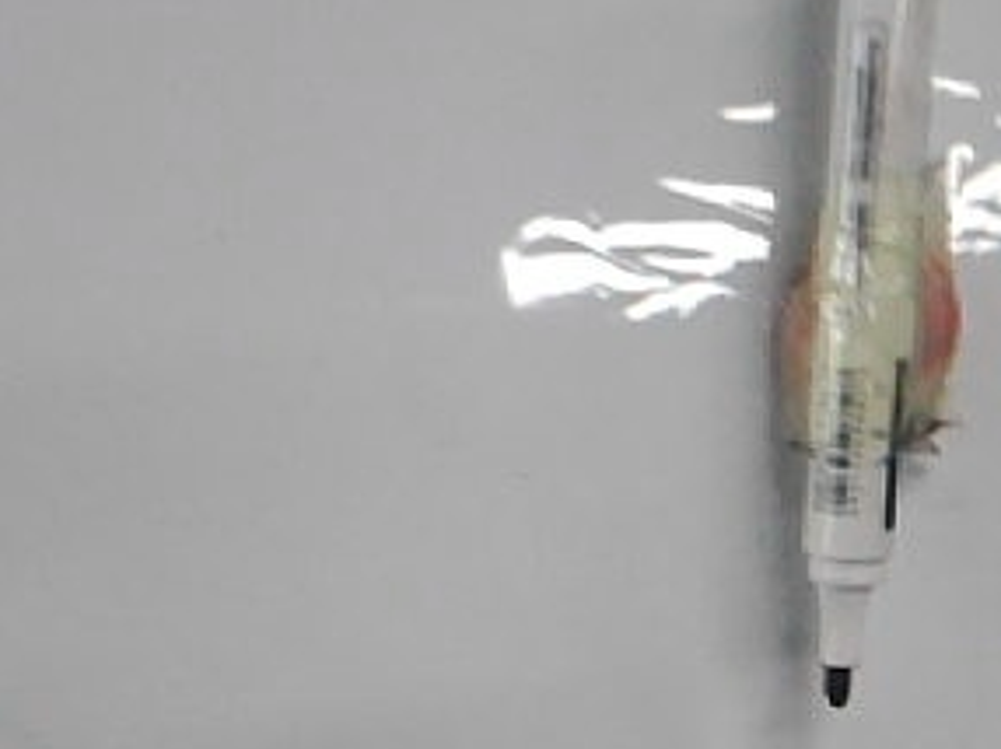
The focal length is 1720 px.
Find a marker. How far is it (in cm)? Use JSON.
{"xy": [873, 236], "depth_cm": 26.6}
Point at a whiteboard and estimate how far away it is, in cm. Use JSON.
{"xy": [141, 474], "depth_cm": 28.4}
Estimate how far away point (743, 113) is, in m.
0.29
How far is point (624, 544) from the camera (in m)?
0.29
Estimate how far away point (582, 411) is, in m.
0.29
